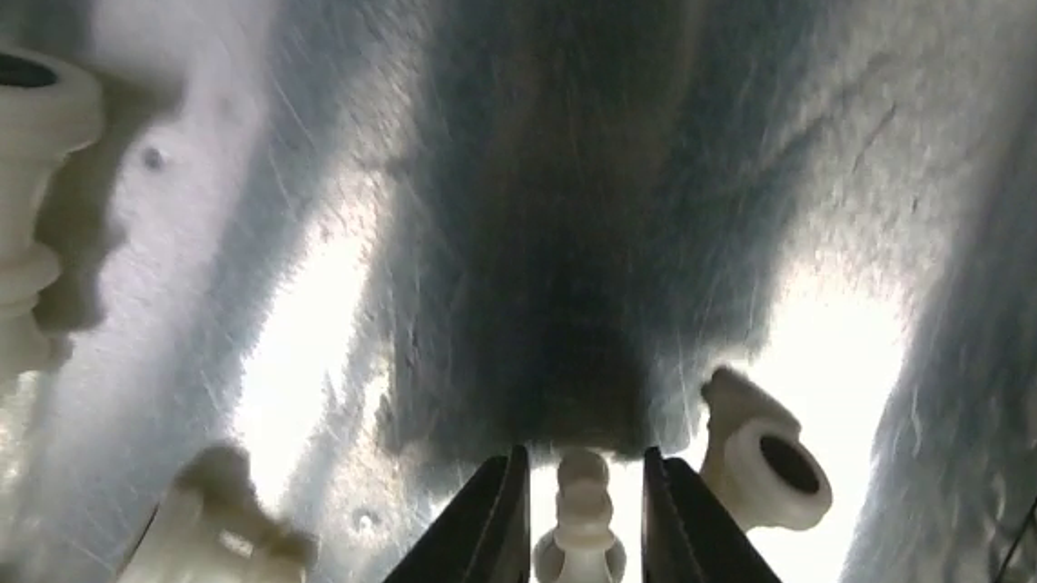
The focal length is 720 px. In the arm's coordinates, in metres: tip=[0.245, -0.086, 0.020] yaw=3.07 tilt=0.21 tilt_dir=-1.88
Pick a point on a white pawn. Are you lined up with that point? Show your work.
White pawn: pixel (184, 553)
Spot straight below the gripper: (586, 462)
Error right in the image ≈ -0.062 m
Error up in the image ≈ -0.016 m
Image right, in the arm's axes = (cos(yaw), sin(yaw)) = (cos(3.07), sin(3.07)) = (-0.997, 0.072)
Image up, in the arm's axes = (-sin(yaw), cos(yaw)) = (-0.072, -0.997)
Move = error right × image right + error up × image up = -0.062 × (-0.997, 0.072) + (-0.016) × (-0.072, -0.997) = (0.063, 0.011) m
Goal = tip + move = (0.245, -0.086) + (0.063, 0.011) = (0.308, -0.075) m
Length of the move = √(0.063² + 0.011²) = 0.064 m
Lined up (within 0.02 m)? 0.064 ≥ 0.02, so no
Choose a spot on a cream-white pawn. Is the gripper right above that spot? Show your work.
Cream-white pawn: pixel (760, 471)
Spot straight below the gripper: (586, 462)
Error right in the image ≈ 0.023 m
Error up in the image ≈ 0.004 m
Image right, in the arm's axes = (cos(yaw), sin(yaw)) = (cos(3.07), sin(3.07)) = (-0.997, 0.072)
Image up, in the arm's axes = (-sin(yaw), cos(yaw)) = (-0.072, -0.997)
Move = error right × image right + error up × image up = 0.023 × (-0.997, 0.072) + 0.004 × (-0.072, -0.997) = (-0.023, -0.002) m
Goal = tip + move = (0.245, -0.086) + (-0.023, -0.002) = (0.222, -0.088) m
Length of the move = √((-0.023)² + (-0.002)²) = 0.023 m
Lined up (within 0.02 m)? 0.023 ≥ 0.02, so no
